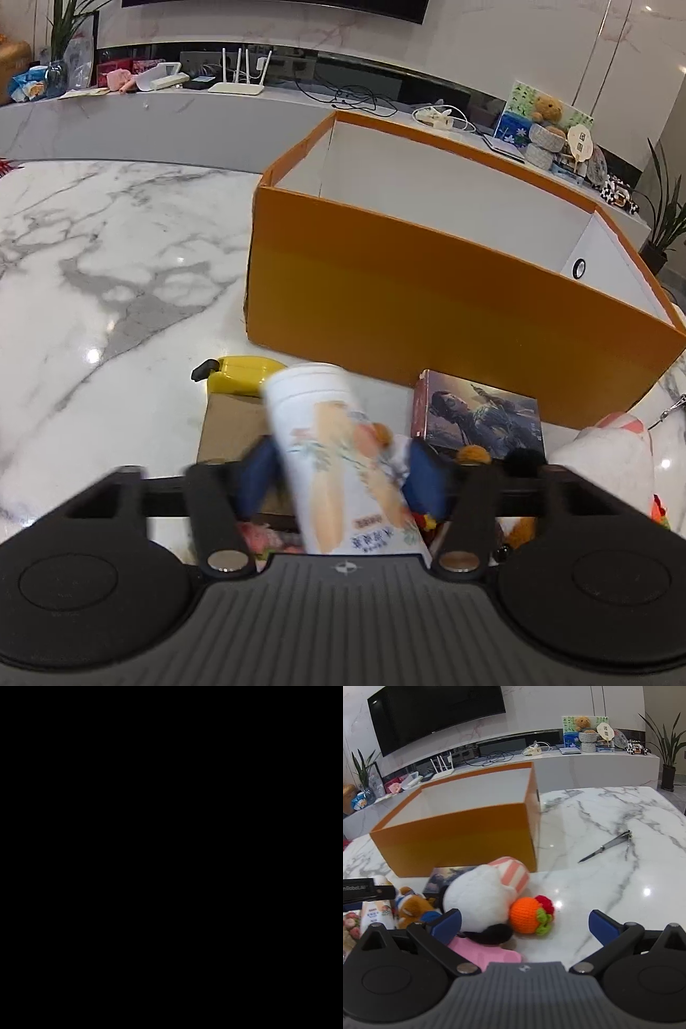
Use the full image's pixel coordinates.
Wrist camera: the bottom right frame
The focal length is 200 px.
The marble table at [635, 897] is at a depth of 23 centimeters.
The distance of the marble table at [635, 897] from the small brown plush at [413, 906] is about 28 centimeters.
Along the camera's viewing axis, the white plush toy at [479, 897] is 20 centimeters out.
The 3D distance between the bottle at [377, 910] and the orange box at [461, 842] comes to 16 centimeters.
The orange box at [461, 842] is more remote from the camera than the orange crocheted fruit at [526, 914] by 7 centimeters.
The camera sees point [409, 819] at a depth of 41 centimeters.
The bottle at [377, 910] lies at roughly 22 centimeters from the camera.
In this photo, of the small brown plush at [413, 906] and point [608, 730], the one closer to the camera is the small brown plush at [413, 906].
